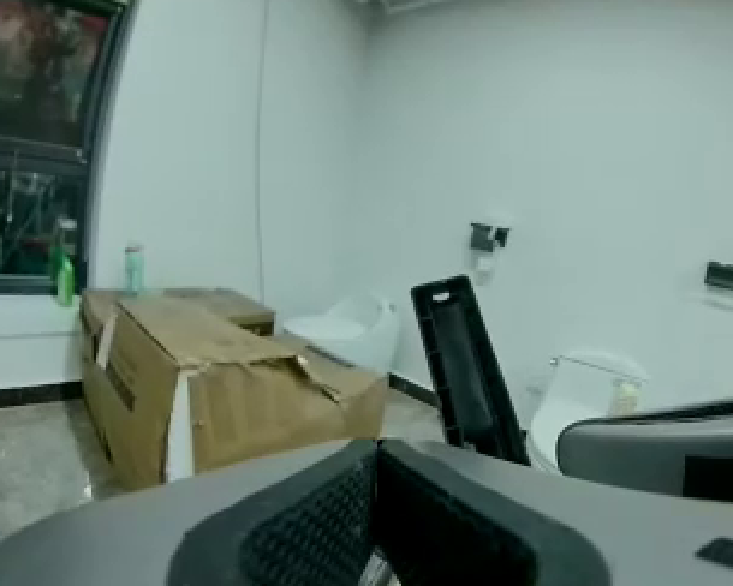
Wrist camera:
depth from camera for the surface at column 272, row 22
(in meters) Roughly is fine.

1.7 m

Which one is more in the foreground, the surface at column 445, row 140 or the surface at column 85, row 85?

The surface at column 85, row 85

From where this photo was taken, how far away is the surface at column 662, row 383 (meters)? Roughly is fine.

1.4 m

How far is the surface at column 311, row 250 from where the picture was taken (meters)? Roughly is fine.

2.2 m

